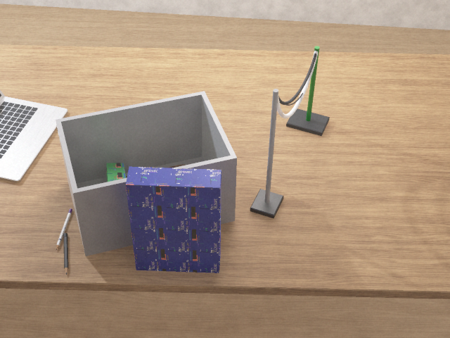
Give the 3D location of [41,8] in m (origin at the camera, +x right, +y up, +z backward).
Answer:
(-1.068, 0.937, -4.137)

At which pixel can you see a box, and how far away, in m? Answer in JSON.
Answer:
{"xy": [175, 218], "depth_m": 1.548}

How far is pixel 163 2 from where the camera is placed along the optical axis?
406.2 cm

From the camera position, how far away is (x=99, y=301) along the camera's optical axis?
267.8cm

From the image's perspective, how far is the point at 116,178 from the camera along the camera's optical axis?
1744mm

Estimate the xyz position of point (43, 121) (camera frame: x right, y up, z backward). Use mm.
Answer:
(-522, 137, -2044)

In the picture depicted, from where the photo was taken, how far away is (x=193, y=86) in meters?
2.190

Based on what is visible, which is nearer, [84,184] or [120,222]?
[120,222]

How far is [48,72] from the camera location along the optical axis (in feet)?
7.322

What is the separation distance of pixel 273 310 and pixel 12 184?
118.5 centimetres

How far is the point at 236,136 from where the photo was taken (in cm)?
202.7

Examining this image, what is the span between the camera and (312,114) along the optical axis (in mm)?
2077

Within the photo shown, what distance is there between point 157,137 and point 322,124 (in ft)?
1.626

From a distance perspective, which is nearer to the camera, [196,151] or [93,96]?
[196,151]

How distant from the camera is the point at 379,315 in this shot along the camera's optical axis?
2.649m

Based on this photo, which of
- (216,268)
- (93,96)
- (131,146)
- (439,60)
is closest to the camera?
(216,268)

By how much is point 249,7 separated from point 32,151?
2352mm

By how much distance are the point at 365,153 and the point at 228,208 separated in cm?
46.4
